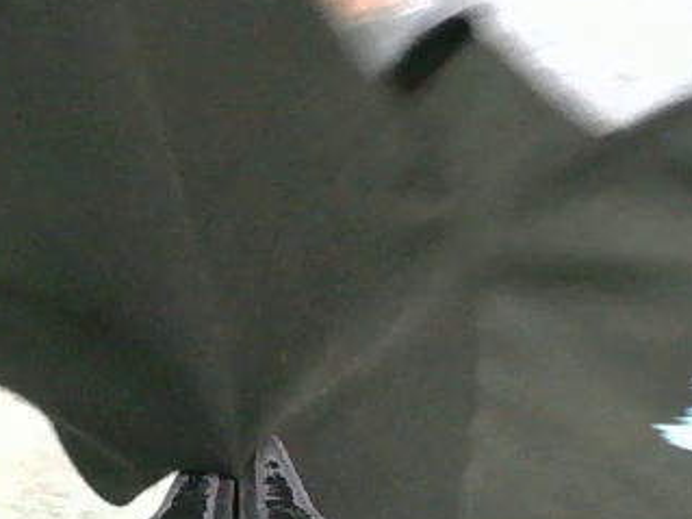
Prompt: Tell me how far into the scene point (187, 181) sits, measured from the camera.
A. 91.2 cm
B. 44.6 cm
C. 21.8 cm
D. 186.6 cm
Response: C

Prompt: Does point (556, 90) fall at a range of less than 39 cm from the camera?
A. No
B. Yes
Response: B

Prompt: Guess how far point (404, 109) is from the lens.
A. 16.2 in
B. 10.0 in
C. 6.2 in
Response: B

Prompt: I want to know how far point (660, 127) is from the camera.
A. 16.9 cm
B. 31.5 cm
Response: B

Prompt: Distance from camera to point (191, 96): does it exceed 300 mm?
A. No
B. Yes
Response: A

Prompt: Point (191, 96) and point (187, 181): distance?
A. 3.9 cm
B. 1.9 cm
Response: B

